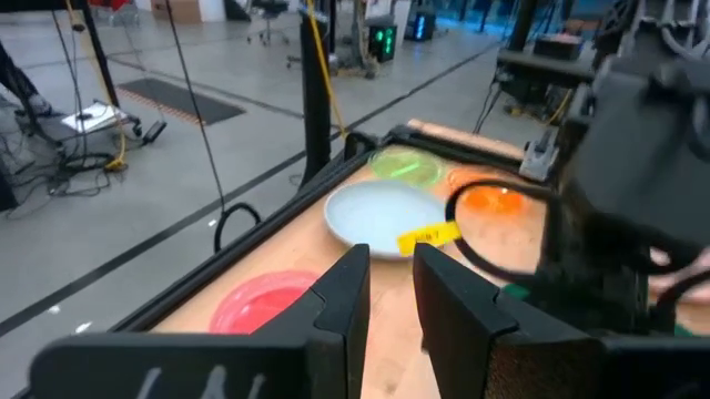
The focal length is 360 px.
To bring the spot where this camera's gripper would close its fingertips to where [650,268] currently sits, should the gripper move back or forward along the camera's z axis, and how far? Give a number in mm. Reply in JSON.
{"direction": "forward", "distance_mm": 73}

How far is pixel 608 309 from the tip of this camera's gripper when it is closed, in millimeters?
141

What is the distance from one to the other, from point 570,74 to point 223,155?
2140mm

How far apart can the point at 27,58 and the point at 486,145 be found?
15.498 ft

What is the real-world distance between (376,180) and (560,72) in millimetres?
775

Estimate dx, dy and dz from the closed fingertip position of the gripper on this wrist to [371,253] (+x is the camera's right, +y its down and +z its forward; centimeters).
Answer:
(0.8, 4.9, 37.8)

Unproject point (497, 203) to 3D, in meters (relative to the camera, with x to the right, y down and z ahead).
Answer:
(0.252, 0.001, 0.648)

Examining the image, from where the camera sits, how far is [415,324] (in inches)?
16.40

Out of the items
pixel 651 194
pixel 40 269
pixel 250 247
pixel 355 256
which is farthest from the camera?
pixel 40 269

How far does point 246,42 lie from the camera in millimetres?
5348

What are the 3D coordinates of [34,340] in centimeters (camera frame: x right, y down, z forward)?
(-115.3, 49.3, 127.0)

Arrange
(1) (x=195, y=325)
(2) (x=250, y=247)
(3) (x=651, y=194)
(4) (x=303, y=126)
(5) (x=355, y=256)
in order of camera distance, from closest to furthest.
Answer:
(5) (x=355, y=256)
(3) (x=651, y=194)
(1) (x=195, y=325)
(2) (x=250, y=247)
(4) (x=303, y=126)

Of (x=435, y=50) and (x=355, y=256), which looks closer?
(x=355, y=256)

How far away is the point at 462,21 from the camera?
643.8 cm

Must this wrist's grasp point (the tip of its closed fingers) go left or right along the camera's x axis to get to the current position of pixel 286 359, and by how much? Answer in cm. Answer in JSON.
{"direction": "left", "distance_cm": 1.7}

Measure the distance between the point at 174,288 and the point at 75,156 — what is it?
2438mm

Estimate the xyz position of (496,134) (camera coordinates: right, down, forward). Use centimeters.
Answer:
(123.9, -61.1, 320.4)

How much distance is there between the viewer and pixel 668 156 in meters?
0.14

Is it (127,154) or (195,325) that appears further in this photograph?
(127,154)

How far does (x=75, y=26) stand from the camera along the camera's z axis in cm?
209.8

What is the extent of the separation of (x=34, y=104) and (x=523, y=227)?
319.4cm

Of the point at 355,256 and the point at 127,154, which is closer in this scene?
the point at 355,256

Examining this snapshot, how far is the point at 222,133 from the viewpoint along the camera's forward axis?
2.79m

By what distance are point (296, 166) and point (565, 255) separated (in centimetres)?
230.8

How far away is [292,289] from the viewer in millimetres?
444

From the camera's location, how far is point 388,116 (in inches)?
132.74

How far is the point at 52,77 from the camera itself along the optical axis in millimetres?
3156
